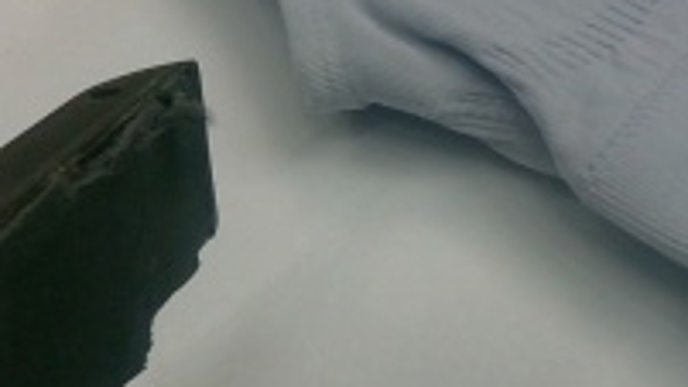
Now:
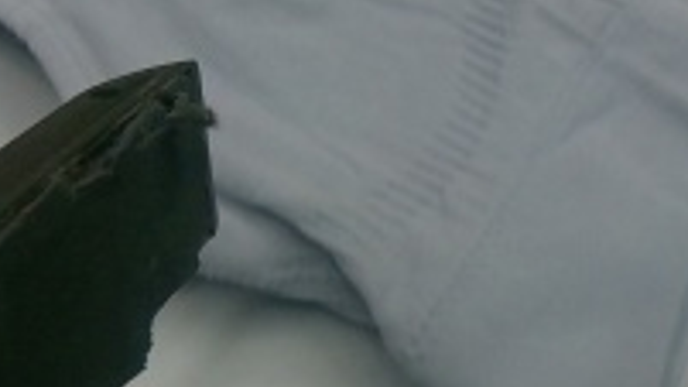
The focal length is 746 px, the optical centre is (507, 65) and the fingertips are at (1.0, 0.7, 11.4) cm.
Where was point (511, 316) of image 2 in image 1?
[686, 159]
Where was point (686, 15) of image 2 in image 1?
out of view
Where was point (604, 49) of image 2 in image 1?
out of view
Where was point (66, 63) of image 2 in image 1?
out of view
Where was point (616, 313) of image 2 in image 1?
out of view
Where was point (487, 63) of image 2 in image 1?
out of view
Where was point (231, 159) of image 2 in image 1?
[412, 0]
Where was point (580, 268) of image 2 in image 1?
out of view
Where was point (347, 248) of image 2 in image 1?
[524, 78]
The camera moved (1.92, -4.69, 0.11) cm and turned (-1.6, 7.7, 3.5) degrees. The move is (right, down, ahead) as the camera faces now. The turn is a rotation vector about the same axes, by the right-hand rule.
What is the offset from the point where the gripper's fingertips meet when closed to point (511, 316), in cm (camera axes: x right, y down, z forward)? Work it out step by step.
Match in image 1: (686, 159)
Lens distortion: small
Corrected for the turn = (686, 159) rotated by (1.6, -7.7, -3.5) degrees = (587, 128)
Shift in y = 128 - 316 = -188 px
Pixels from centre = 128 - 65 = 63 px
Depth = (focal length × move down - pixels from centre × move ahead) / shift = (746 × (-4.69) - 63 × 0.11) / (-188) = (-3498.74 - 6.93) / (-188) = -3505.67 / (-188) = 18.6 cm
Right of the camera = (x - centre x) × depth / focal length = (511 - 507) × 18.6 / 746 = 0.1 cm
Down from the camera = (y - centre y) × depth / focal length = (316 - 65) × 18.6 / 746 = 6.3 cm
From the fingertips = (right, down, depth) - fingertips = (0.1, 6.3, 18.6) - (1.0, 0.7, 11.4) = (-0.9, 5.6, 7.2) cm
Would closing now pinch that exact spot? no
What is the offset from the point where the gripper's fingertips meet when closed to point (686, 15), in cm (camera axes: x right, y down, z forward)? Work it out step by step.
Match in image 1: out of view, so can't triangulate
Estimated depth ≈ 27.9 cm
Right of the camera = (x - centre x) × depth / focal length = (686 - 507) × 27.9 / 746 = 6.7 cm
Down from the camera = (y - centre y) × depth / focal length = (15 - 65) × 27.9 / 746 = -1.9 cm
From the fingertips = (right, down, depth) - fingertips = (6.7, -1.9, 27.9) - (1.0, 0.7, 11.4) = (5.7, -2.6, 16.5) cm
Would closing now pinch that exact spot? no
